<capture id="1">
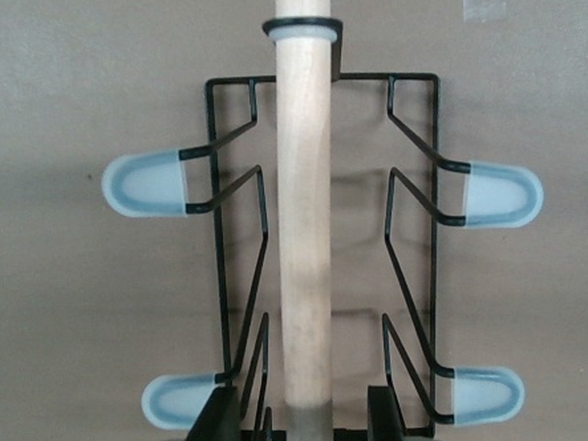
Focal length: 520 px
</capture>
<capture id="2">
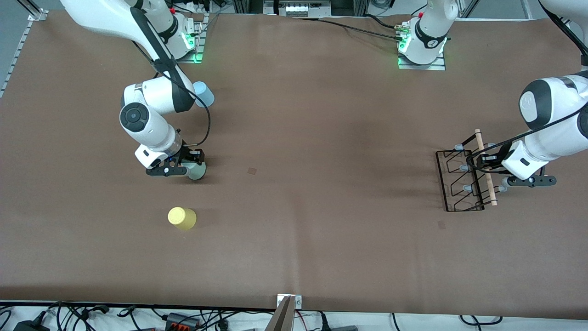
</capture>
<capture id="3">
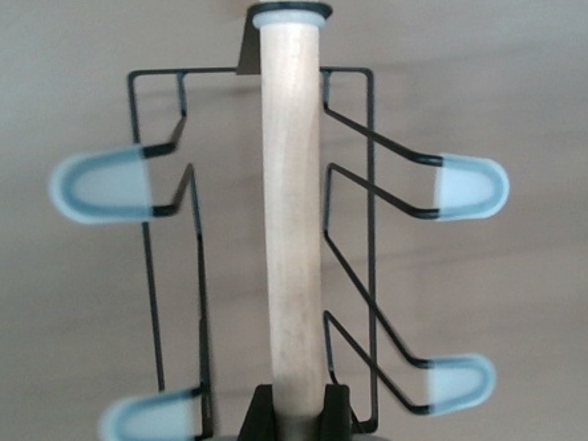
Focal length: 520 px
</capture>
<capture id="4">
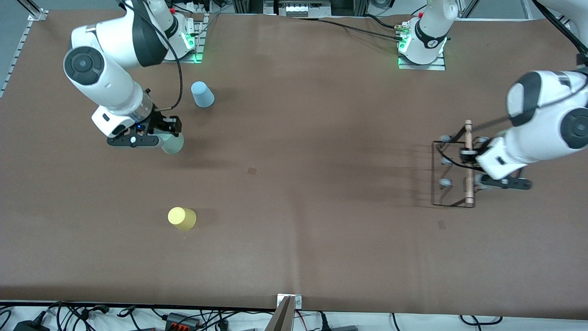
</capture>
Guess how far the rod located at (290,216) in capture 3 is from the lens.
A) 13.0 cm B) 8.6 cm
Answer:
A) 13.0 cm
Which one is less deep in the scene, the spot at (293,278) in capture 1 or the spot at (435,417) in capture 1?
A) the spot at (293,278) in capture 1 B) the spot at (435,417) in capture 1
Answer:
A) the spot at (293,278) in capture 1
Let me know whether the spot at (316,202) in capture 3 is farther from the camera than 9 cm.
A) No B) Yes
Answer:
B) Yes
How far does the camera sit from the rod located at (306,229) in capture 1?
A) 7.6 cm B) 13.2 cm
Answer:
B) 13.2 cm
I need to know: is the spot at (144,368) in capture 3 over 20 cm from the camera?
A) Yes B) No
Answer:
A) Yes
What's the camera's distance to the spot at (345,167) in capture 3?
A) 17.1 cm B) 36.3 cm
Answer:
B) 36.3 cm
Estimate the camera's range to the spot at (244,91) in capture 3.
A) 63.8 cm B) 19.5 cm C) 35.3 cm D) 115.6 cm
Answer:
C) 35.3 cm
